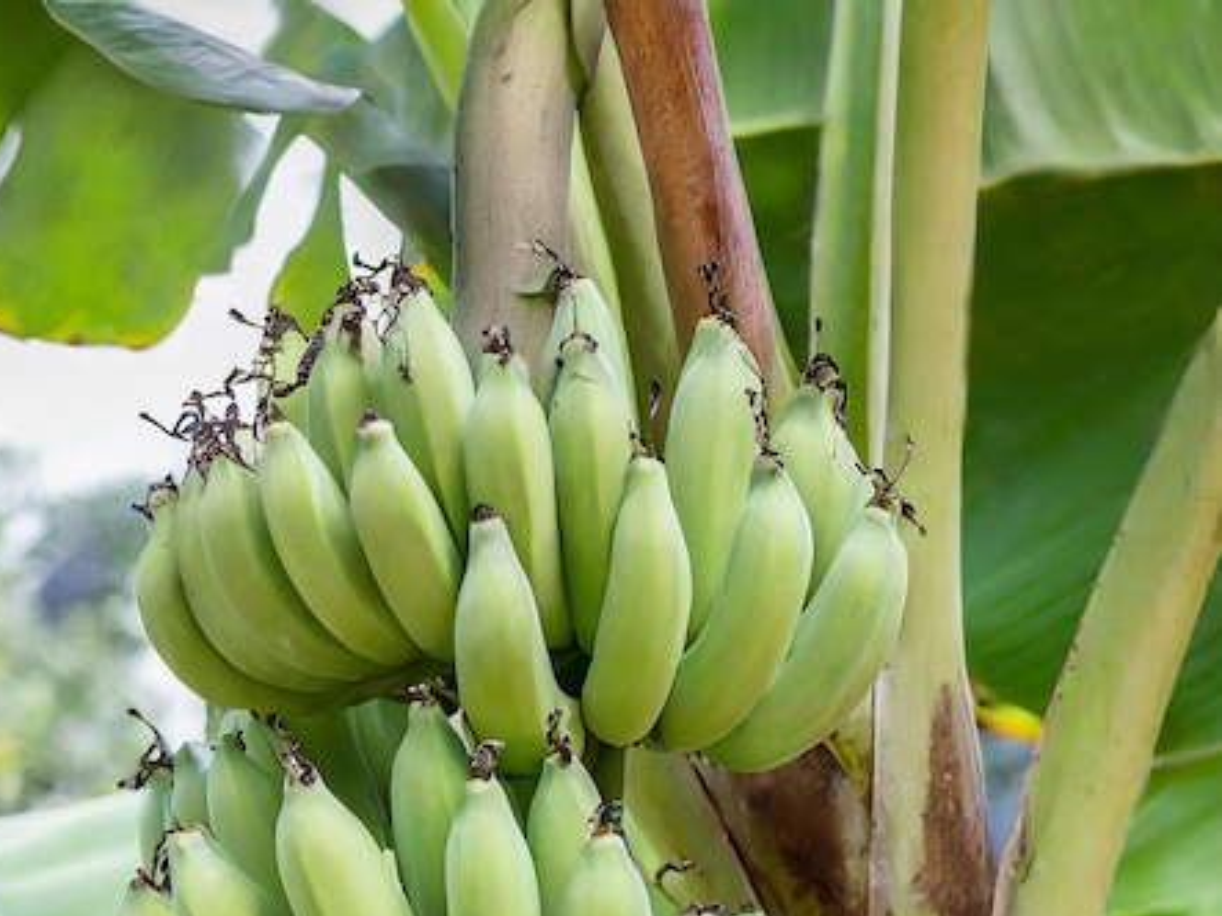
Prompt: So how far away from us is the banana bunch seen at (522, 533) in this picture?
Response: 1152 mm.

